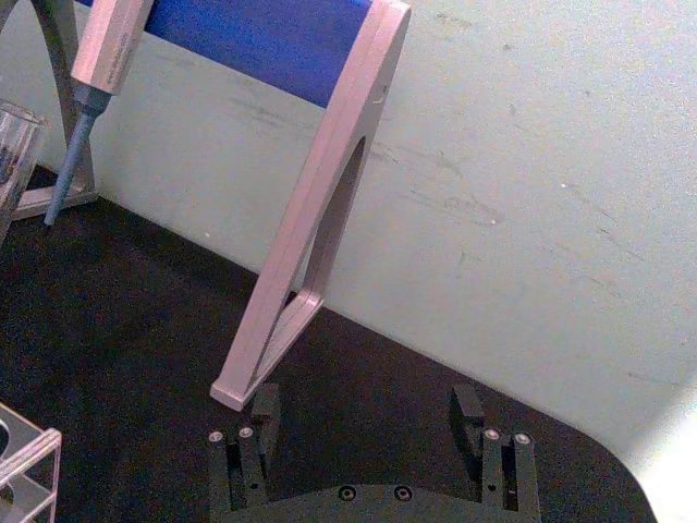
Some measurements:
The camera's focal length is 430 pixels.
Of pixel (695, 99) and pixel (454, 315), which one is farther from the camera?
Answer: Pixel (454, 315)
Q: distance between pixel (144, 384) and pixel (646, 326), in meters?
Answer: 0.417 m
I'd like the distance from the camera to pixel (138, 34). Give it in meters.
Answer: 0.272 m
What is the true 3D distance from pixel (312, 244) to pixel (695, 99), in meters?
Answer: 0.322 m
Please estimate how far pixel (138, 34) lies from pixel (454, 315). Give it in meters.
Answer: 0.347 m
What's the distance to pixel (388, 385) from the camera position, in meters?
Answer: 0.382 m
